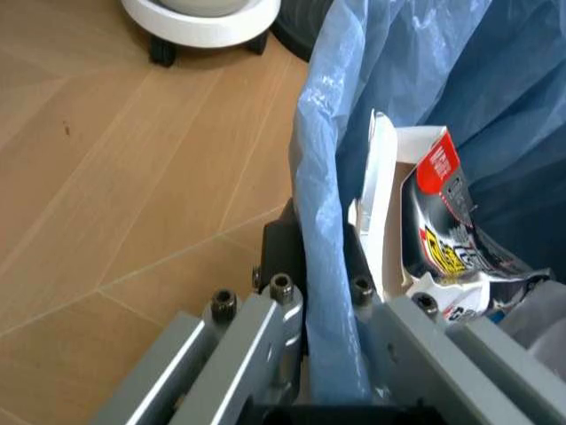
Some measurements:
the surface at (168, 17) z distance from camera: 23.3 in
distance from camera to the blue bag @ (322, 223): 3.8 in
the surface at (233, 271) depth value: 19.0 in
real distance the surface at (227, 114) to the blue bag @ (322, 223): 22.9 in
the surface at (50, 134) distance to camera: 21.5 in
